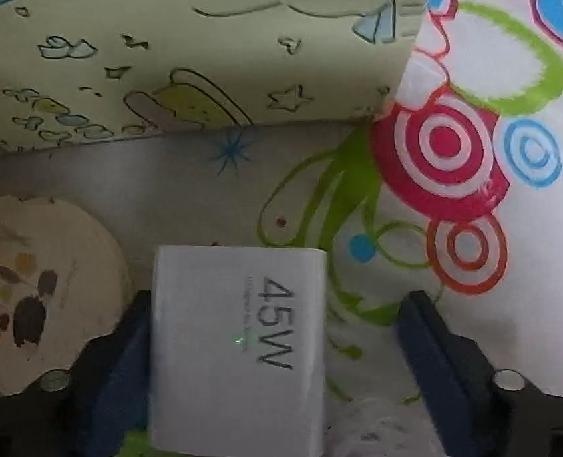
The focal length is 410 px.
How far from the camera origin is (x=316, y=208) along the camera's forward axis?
0.13m

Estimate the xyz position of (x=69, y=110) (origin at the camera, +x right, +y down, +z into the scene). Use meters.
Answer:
(-0.067, -0.036, 0.114)

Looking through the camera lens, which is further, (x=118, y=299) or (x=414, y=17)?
(x=118, y=299)

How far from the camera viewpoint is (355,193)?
0.13m

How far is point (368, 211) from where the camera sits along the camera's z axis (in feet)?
0.43

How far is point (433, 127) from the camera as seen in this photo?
0.14 metres

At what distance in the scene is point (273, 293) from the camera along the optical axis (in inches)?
3.90

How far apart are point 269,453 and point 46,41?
0.12 meters

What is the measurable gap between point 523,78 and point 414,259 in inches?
3.63

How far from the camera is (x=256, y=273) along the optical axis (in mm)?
100

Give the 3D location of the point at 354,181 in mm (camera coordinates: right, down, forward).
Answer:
(24, -15, 134)

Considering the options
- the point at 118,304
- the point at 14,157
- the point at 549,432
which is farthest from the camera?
the point at 14,157

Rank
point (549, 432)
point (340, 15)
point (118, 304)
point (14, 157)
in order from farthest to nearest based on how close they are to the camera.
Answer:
point (14, 157) → point (118, 304) → point (340, 15) → point (549, 432)

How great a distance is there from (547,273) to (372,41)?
98mm

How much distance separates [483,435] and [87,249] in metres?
0.12

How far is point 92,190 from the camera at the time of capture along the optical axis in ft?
0.45

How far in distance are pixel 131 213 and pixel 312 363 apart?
80 millimetres

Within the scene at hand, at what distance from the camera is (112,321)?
118 mm

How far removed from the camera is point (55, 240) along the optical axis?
4.93 inches

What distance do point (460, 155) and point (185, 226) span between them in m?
0.10

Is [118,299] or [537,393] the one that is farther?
[118,299]

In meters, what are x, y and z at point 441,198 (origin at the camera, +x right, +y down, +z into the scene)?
(0.053, -0.009, 0.130)

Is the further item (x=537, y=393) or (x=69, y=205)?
(x=69, y=205)
